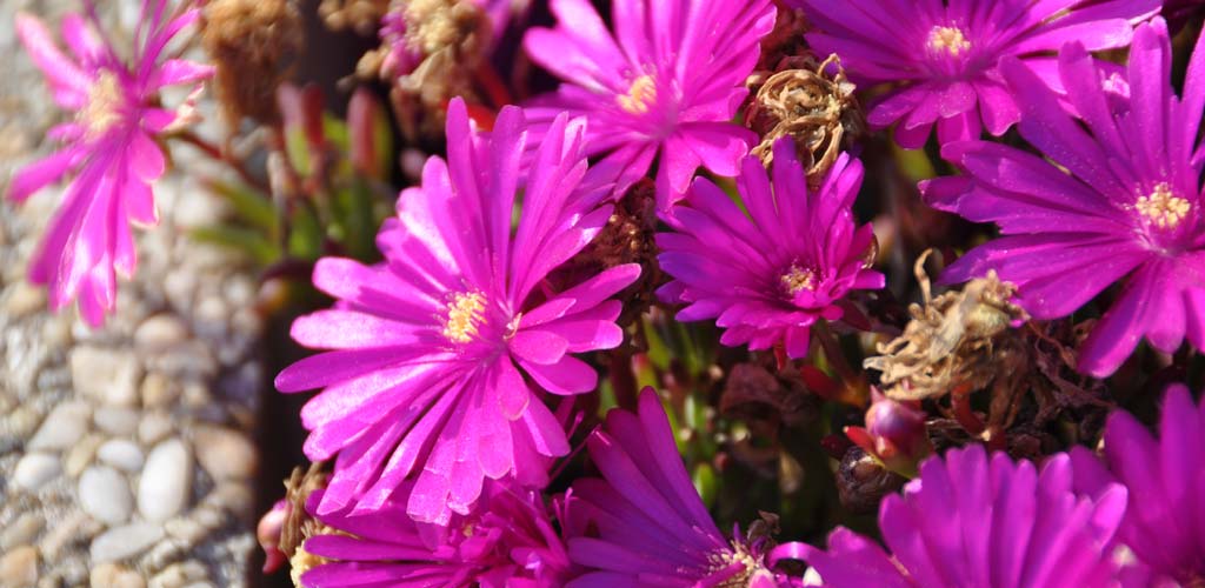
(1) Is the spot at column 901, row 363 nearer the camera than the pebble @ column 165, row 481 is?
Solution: yes
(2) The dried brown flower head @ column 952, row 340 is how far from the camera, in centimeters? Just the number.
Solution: 18.7
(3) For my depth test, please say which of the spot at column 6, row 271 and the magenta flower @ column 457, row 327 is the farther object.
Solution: spot at column 6, row 271
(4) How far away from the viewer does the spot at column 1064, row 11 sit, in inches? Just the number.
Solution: 8.5
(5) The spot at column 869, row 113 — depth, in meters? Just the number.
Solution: 0.209
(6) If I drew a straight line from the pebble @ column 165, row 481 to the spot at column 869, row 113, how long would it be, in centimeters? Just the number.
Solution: 12.8
